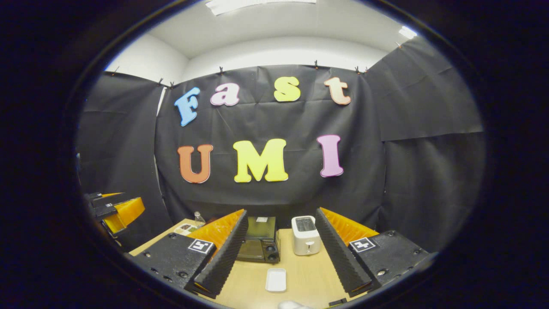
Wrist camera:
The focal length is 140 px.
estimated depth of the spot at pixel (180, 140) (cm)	85.5
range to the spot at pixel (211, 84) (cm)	91.5
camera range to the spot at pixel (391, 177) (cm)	71.3
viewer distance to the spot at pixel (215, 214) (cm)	84.3
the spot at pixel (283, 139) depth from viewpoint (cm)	88.8
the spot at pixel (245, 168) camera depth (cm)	88.8
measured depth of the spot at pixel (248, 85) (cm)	91.4
